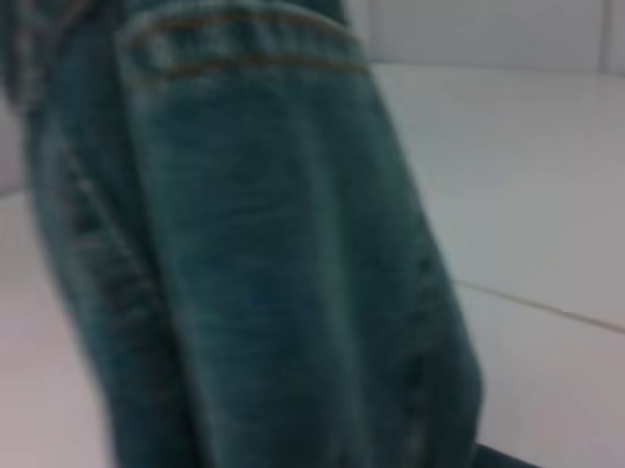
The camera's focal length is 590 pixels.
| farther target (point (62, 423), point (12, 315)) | Point (12, 315) |
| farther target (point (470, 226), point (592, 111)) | Point (592, 111) |
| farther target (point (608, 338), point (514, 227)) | Point (514, 227) |
